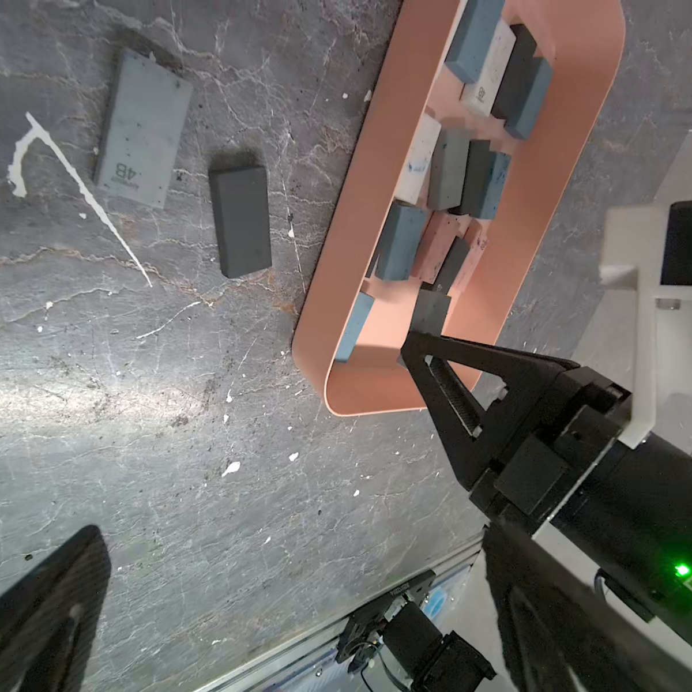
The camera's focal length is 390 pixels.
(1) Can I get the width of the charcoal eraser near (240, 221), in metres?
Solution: 0.025 metres.
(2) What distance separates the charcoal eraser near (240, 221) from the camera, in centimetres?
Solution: 17.6 centimetres.
